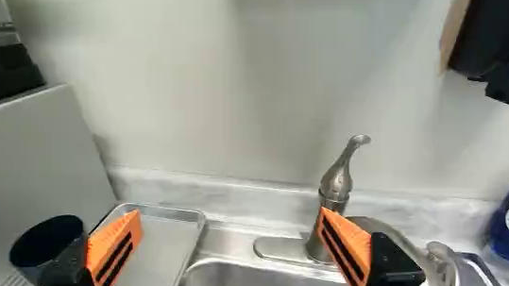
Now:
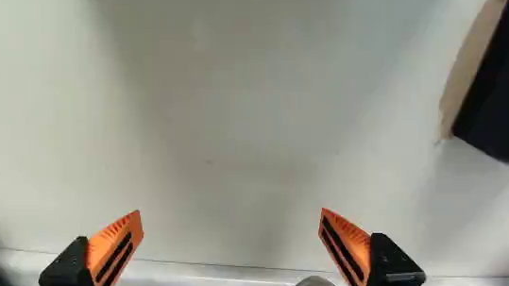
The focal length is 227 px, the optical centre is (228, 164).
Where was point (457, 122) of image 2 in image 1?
[451, 57]
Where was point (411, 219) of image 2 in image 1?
[421, 138]
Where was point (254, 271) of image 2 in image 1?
[299, 185]
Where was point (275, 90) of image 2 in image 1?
[332, 35]
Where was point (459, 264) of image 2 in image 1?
[461, 184]
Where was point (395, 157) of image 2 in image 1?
[409, 85]
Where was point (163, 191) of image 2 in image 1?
[244, 113]
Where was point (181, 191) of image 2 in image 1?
[257, 113]
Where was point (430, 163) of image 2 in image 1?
[434, 90]
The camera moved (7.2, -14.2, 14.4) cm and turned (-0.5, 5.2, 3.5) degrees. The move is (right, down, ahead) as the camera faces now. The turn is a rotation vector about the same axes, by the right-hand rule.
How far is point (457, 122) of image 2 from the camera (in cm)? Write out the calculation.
In image 1: (451, 57)
Lens distortion: too large to triangulate
Estimated depth ≈ 21.5 cm
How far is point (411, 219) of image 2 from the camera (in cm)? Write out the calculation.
In image 1: (421, 138)
Lens distortion: small
Without the rotation = (421, 138) rotated by (0.5, -5.2, -3.5) degrees = (386, 127)
Disparity in y = 127 − 219 = -92 px
Pixels from centre = 127 − 164 = -37 px
Depth = (focal length × move down − pixels from centre × move ahead) ÷ disparity = (227 × (-14.2) − (-37) × 14.4) ÷ (-92) = (-3223.4 − (-532.8)) ÷ (-92) = -2690.6 ÷ (-92) = 29.2 cm
